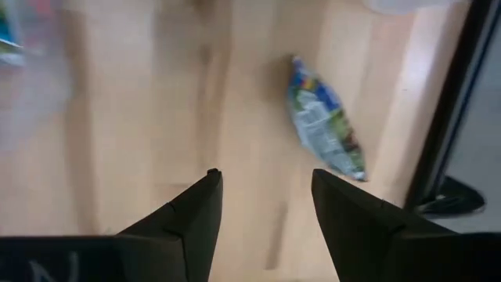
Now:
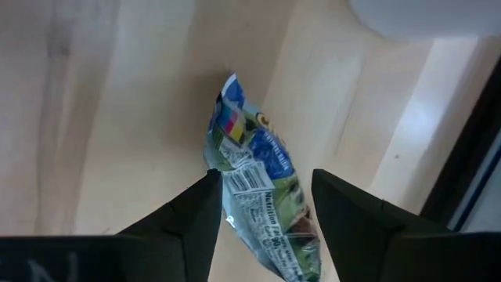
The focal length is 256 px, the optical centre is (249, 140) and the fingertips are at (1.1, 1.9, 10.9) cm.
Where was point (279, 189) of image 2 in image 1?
[333, 117]
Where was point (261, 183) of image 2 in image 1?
[322, 116]
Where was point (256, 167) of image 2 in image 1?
[318, 106]
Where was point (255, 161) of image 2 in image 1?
[318, 102]
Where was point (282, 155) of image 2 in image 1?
[335, 97]
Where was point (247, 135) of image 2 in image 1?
[315, 87]
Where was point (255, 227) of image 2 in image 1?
[321, 145]
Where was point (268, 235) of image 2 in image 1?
[329, 148]
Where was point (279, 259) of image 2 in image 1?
[338, 162]
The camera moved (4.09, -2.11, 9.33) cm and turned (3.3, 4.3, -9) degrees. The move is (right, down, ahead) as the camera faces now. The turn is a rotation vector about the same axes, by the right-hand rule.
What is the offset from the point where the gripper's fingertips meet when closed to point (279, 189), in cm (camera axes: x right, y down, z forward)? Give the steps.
Same point in image 1: (333, 117)
Lens distortion: small
With the camera's turn undone = (333, 117) rotated by (-3.3, -4.3, 9) degrees = (313, 144)
Disparity in y = 144 − 189 = -45 px
Pixels from centre = 144 − 140 = 4 px
Depth = (focal length × move down − pixels from centre × move ahead) ÷ disparity = (256 × (-2.11) − 4 × 9.33) ÷ (-45) = (-540.16 − 37.32) ÷ (-45) = -577.48 ÷ (-45) = 12.8 cm
Right of the camera = (x − centre x) × depth ÷ focal length = (279 − 249) × 12.8 ÷ 256 = 1.5 cm
Down from the camera = (y − centre y) × depth ÷ focal length = (189 − 140) × 12.8 ÷ 256 = 2.5 cm
Offset = (right, down, depth) − fingertips = (1.5, 2.5, 12.8) − (1.1, 1.9, 10.9) = (0.4, 0.6, 1.9) cm
Would closing now pinch that exact spot? no
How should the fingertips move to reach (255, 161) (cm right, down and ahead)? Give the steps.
Same point in image 1: (318, 102)
Lens distortion: small
With the camera's turn undone = (318, 102) rotated by (-3.3, -4.3, 9) degrees = (301, 127)
Disparity in x = 301 − 255 = 46 px
Pixels from centre = 301 − 249 = 52 px
Depth = (focal length × move right − pixels from centre × move ahead) ÷ disparity = (256 × 4.09 − 52 × 9.33) ÷ 46 = (1047.04 − 485.16) ÷ 46 = 561.88 ÷ 46 = 12.2 cm
Right of the camera = (x − centre x) × depth ÷ focal length = (255 − 249) × 12.2 ÷ 256 = 0.3 cm
Down from the camera = (y − centre y) × depth ÷ focal length = (161 − 140) × 12.2 ÷ 256 = 1.0 cm
Offset = (right, down, depth) − fingertips = (0.3, 1.0, 12.2) − (1.1, 1.9, 10.9) = (-0.8, -0.9, 1.3) cm
Would closing now pinch that exact spot? no
